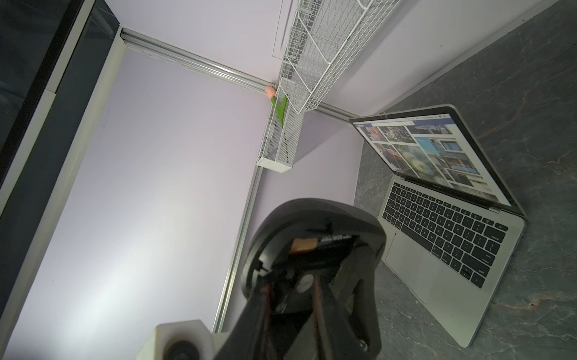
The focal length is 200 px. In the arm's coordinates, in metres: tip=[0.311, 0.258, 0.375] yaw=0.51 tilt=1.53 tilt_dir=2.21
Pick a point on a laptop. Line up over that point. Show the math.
Laptop: at (451, 216)
Where the gripper would land: (291, 290)
Offset right in the image ~ -0.081 m (measured in the arm's xy plane; from this camera angle, the point appears right of the landing spot)
Offset up in the image ~ 0.233 m
Image right, in the arm's axes = (cos(yaw), sin(yaw)) = (cos(0.51), sin(0.51)) = (0.873, 0.488)
Image up, in the arm's axes = (-sin(yaw), cos(yaw)) = (-0.488, 0.873)
Move = offset right * image right + offset up * image up = -0.081 * (0.873, 0.488) + 0.233 * (-0.488, 0.873) = (-0.184, 0.164) m
Target = tip + move = (0.311, 0.258) + (-0.184, 0.164) = (0.127, 0.422) m
Length of the move = sqrt((-0.184)**2 + 0.164**2) = 0.246 m
Lined up to begin with (within 0.02 m)? 0.246 >= 0.02, so no
